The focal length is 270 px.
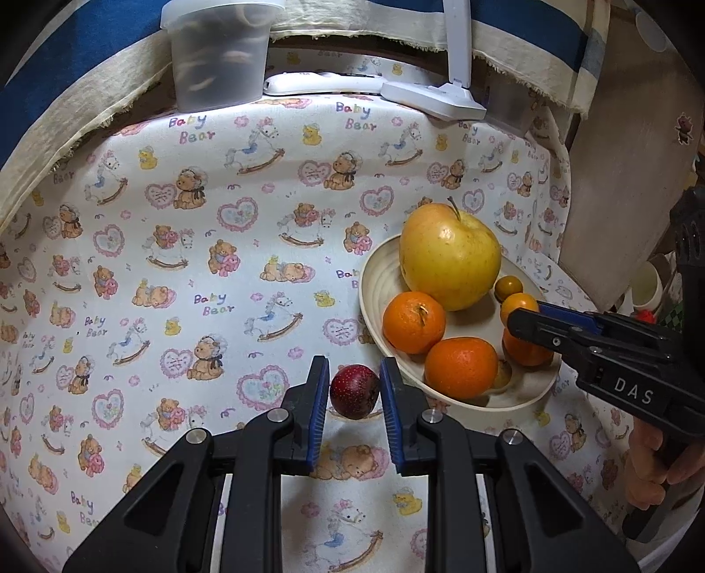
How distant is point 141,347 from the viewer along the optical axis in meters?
0.168

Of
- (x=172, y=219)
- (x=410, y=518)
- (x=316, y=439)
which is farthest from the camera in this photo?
(x=172, y=219)

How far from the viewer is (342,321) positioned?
215mm

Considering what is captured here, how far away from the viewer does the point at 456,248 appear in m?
0.177

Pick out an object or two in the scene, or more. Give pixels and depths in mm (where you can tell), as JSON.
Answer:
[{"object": "cream plate", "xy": [375, 282], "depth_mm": 233}, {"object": "clear plastic tub", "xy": [218, 57]}, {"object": "small dark red fruit", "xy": [355, 391], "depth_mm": 117}, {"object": "wooden panel", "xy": [617, 176]}, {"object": "white remote", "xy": [322, 82], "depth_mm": 195}, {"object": "big yellow apple", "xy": [450, 260], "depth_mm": 180}]

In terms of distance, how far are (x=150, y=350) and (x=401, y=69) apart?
41.1cm

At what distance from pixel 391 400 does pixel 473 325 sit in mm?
160

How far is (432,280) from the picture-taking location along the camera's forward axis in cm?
19.1

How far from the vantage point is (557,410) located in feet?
0.554

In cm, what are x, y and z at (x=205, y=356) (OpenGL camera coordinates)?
(-10.8, -4.6, -17.6)

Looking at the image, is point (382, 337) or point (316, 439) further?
point (382, 337)

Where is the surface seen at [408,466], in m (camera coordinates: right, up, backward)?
(0.017, -0.050, -0.066)

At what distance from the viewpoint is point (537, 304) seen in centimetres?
15.8

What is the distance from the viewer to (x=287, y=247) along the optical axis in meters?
0.248

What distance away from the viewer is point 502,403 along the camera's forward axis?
16.0cm

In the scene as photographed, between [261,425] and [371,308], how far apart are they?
0.483 feet

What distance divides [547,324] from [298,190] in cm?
21.3

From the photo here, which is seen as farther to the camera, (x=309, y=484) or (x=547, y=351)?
(x=547, y=351)
